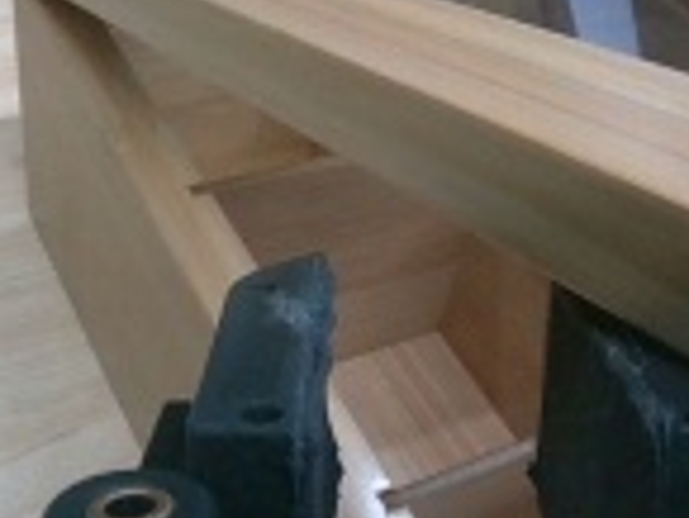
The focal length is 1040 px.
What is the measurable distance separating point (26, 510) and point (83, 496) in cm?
15.8

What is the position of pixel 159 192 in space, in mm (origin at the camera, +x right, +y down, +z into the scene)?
(-33, -12, 184)

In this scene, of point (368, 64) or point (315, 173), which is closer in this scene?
point (368, 64)

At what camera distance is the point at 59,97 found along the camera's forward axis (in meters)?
0.22

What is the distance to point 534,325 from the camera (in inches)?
9.27

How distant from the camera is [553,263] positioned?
0.10 metres

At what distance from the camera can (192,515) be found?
0.225 feet

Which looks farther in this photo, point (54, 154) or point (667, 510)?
point (54, 154)

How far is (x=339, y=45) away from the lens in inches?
5.16

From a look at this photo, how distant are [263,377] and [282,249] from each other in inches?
5.15

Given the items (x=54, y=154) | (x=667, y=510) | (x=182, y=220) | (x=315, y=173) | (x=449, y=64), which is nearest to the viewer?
(x=667, y=510)

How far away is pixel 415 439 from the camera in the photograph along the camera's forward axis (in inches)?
9.44

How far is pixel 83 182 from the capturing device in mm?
219

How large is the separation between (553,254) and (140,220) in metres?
0.11

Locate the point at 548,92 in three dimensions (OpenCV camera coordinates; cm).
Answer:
(2.1, -1.7, 10.7)

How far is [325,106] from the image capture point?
0.13 m

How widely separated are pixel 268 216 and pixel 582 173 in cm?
11.8

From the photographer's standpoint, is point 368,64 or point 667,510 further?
point 368,64

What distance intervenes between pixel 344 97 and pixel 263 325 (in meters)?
0.04

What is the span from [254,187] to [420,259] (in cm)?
5.6

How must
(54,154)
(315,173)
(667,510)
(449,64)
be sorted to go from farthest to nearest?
(54,154) → (315,173) → (449,64) → (667,510)

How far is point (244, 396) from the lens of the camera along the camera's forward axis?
79 millimetres

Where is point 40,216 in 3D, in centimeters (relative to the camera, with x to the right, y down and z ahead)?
(-7.8, -1.1, 26.5)
